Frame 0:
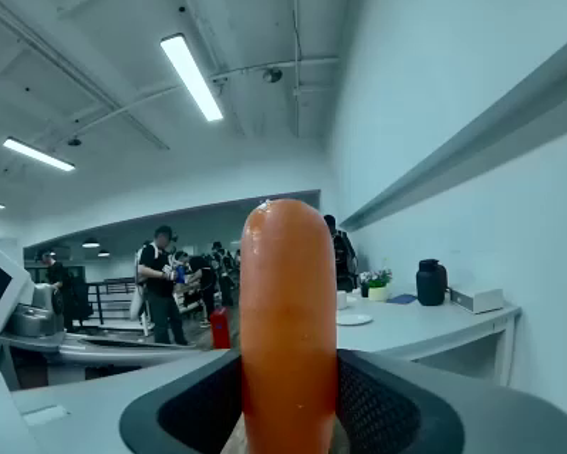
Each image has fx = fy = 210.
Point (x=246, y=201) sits 3.685m from the camera.
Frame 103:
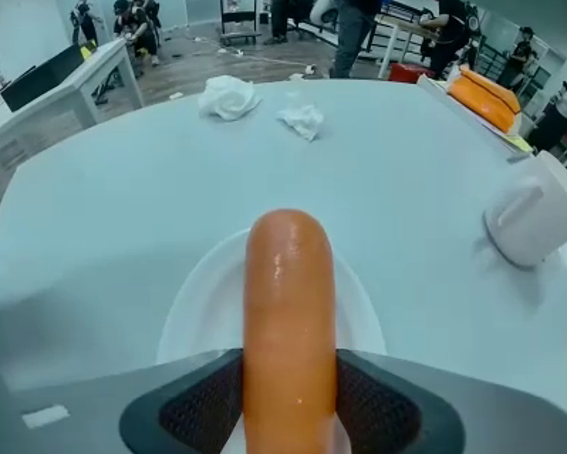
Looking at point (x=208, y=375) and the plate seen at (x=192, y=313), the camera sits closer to point (x=208, y=375).
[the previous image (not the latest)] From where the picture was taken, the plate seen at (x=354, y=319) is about 0.860m away.
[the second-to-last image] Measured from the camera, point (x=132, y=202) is 3.440m away.
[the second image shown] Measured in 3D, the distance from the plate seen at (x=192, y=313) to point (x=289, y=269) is 0.068m.
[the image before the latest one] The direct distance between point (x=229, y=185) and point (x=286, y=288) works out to 3.606m.
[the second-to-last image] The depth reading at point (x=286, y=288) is 0.083m.
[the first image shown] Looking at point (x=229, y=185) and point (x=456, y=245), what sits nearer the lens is point (x=456, y=245).
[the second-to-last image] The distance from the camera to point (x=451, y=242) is 0.997m.
